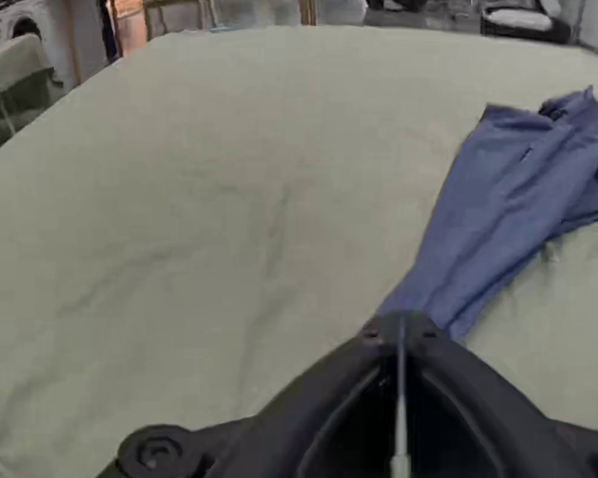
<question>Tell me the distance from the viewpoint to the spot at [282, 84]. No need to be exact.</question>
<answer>58 centimetres</answer>
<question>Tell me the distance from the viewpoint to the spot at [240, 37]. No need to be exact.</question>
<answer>88 centimetres</answer>
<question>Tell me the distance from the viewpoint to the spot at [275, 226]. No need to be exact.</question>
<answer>33 centimetres</answer>
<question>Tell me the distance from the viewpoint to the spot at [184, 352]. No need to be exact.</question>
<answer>25 centimetres</answer>
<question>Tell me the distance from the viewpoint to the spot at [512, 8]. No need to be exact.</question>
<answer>177 centimetres</answer>
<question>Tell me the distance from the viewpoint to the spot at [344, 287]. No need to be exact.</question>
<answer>27 centimetres</answer>
